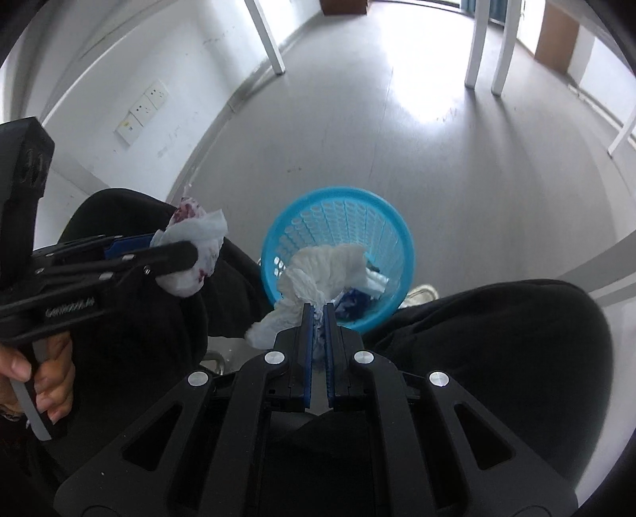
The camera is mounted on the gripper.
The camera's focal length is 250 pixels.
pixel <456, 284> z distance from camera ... 571 mm
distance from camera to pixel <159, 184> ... 758 mm
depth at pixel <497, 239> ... 580 mm
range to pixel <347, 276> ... 146 mm
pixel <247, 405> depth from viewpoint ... 59 mm
